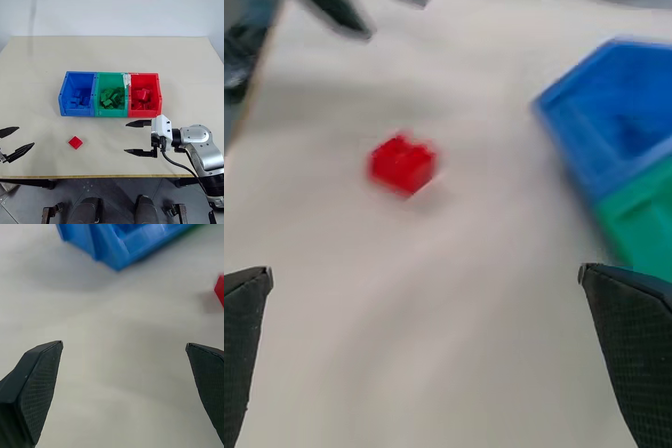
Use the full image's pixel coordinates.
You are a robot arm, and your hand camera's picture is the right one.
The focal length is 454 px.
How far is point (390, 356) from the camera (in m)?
0.191
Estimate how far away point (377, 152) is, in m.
0.268
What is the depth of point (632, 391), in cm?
8.1
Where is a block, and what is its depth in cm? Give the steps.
Pixel: (401, 164)
Edges: (375, 149), (430, 179)
Size in pixels = √((430 − 375)² + (179 − 149)²) = 63 px
Real size ≈ 3.8 cm
Depth = focal length × real size ÷ size in pixels = 454 × 3.8 ÷ 63 = 27.4 cm
